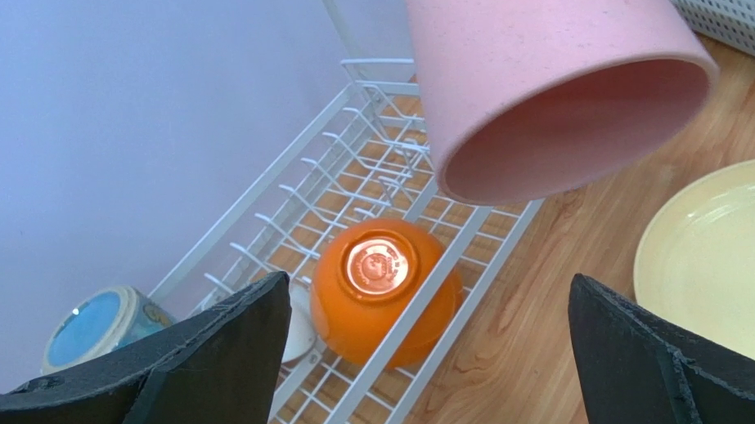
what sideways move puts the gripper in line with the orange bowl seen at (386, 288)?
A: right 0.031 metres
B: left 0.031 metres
B
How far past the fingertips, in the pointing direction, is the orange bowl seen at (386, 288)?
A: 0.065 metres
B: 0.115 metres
B
